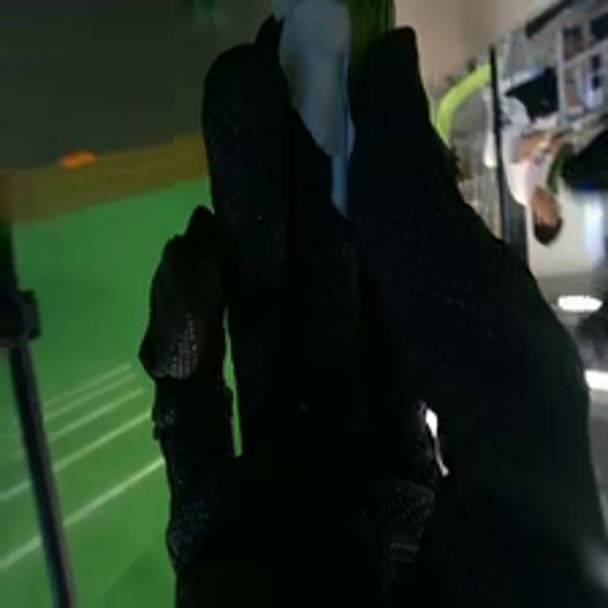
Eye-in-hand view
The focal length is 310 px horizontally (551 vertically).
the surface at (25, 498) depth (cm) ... 33.6
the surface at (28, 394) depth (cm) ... 32.9
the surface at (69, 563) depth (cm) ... 35.5
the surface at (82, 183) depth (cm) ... 27.0
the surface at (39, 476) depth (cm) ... 33.9
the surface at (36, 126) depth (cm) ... 18.8
